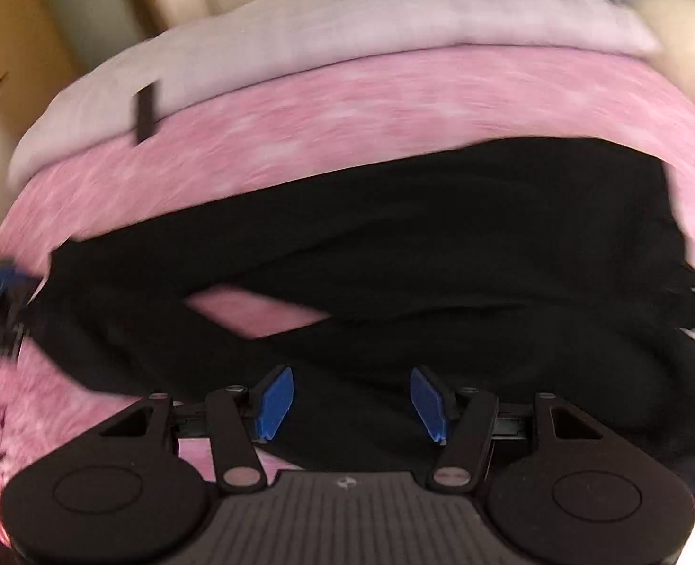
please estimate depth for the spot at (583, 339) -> It's roughly 25.5 cm from the lens.
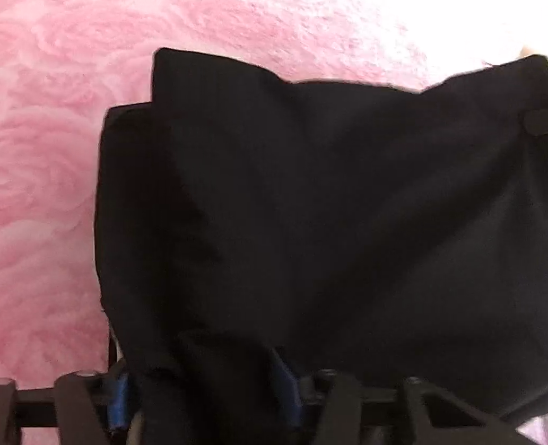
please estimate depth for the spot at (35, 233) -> It's roughly 18.6 cm from the lens.
